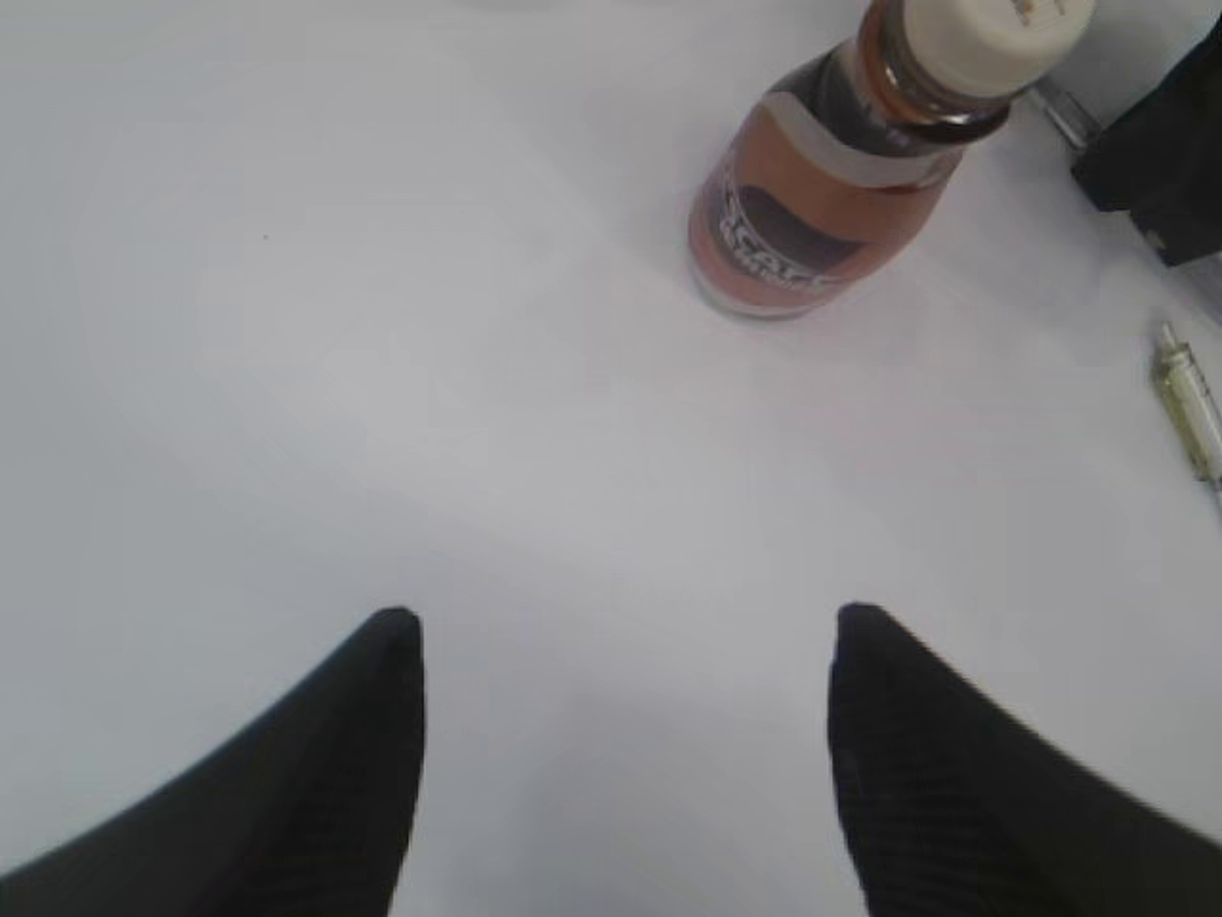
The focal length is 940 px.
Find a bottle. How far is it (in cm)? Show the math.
Position in the image: (841, 172)
Opposite edges: (802, 66), (946, 187)
Size in pixels = √((946 − 802)² + (187 − 66)²) = 188 px
Real size ≈ 4.5 cm
Depth = focal length × real size ÷ size in pixels = 940 × 4.5 ÷ 188 = 22.5 cm
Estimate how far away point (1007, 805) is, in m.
0.076
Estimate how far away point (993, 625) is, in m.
0.322
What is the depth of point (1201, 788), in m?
0.326
